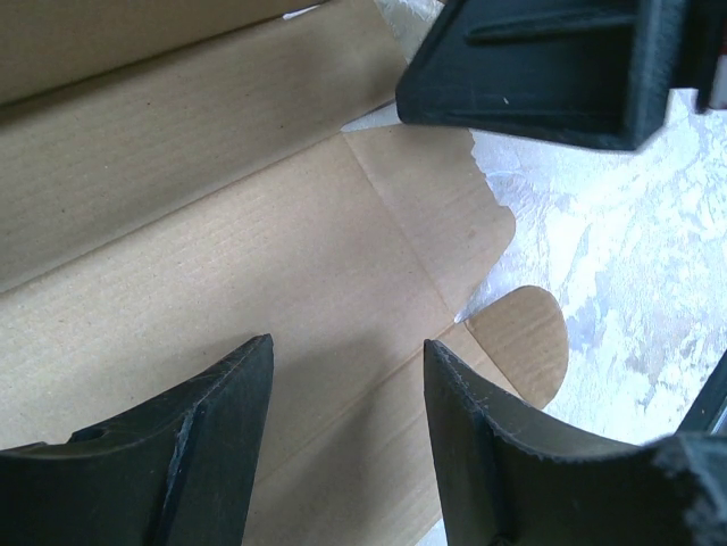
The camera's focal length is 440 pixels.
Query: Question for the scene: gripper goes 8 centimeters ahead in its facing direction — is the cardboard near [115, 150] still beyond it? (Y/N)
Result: N
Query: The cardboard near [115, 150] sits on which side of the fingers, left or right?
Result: Going by the photo, left.
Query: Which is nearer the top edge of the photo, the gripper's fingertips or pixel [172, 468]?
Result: The gripper's fingertips are closer to the top edge than pixel [172, 468].
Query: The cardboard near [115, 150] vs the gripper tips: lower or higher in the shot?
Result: The cardboard near [115, 150] is higher in the shot.
